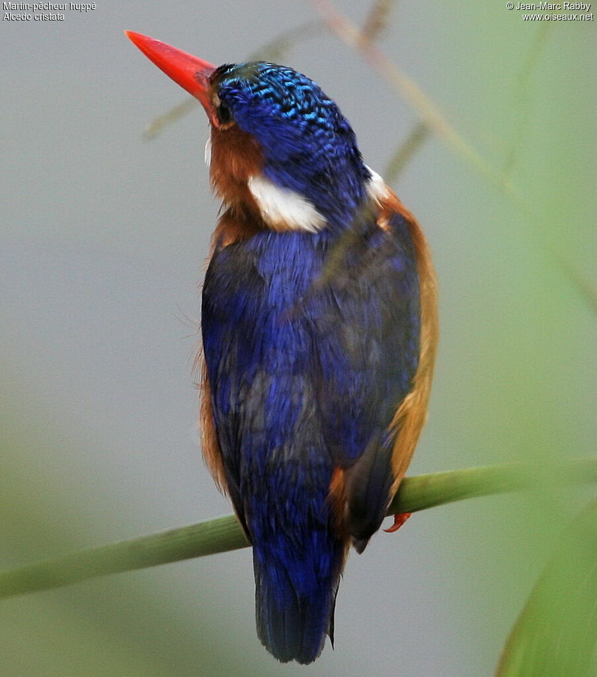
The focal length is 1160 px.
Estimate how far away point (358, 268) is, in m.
0.187
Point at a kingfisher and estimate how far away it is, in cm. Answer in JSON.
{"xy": [306, 334], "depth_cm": 18.3}
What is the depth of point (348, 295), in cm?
18.3
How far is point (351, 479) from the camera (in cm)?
18.0
